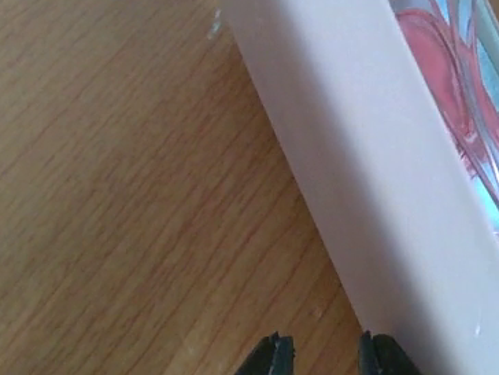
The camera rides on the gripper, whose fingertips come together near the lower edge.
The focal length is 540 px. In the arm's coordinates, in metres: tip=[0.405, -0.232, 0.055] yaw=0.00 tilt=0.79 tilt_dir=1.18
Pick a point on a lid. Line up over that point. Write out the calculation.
Lid: at (416, 254)
Spot straight below the gripper: (263, 358)
Offset right in the image ≈ 0.003 m
Offset up in the image ≈ 0.017 m
Image right, in the arm's axes = (cos(yaw), sin(yaw)) = (cos(0.00), sin(0.00)) = (1.000, 0.000)
Image up, in the arm's axes = (-sin(yaw), cos(yaw)) = (0.000, 1.000)
Move = offset right × image right + offset up × image up = 0.003 × (1.000, 0.000) + 0.017 × (0.000, 1.000) = (0.003, 0.017) m
Target = tip + move = (0.405, -0.232) + (0.003, 0.017) = (0.408, -0.215) m
Distance to move = √(0.003² + 0.017²) = 0.017 m
Lined up to begin with (within 0.02 m)? 0.017 < 0.02, so yes
